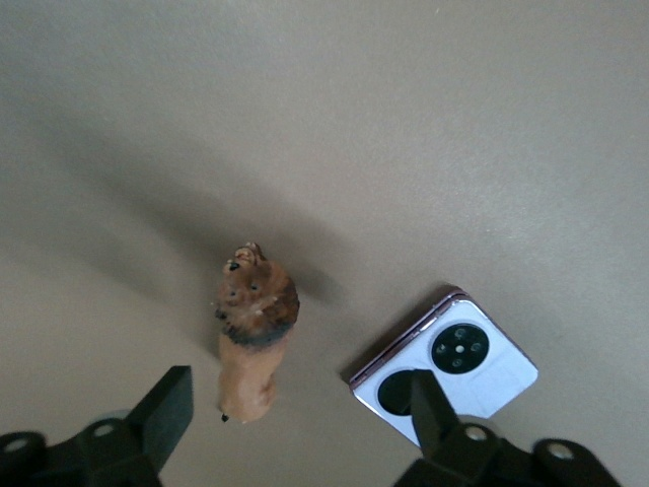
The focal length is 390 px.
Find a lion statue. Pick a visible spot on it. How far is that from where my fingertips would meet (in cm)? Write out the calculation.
Where the fingertips would meet: at (303, 396), depth: about 16.4 cm
Lion statue: at (255, 335), depth: about 14.5 cm
Ahead = object depth - fingertip depth = 14.5 - 16.4 = -1.9 cm
Right of the fingertips: about -1.6 cm
Down from the fingertips: about -3.0 cm
Straight-line distance = sqrt(ahead^2 + right^2 + down^2) = sqrt((-1.9)^2 + (-1.6)^2 + (-3.0)^2) = 3.9 cm
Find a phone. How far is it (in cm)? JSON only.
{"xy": [445, 370], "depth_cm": 21.2}
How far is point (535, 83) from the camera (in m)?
0.184
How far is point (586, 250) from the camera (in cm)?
21.0
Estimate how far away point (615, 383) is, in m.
0.237
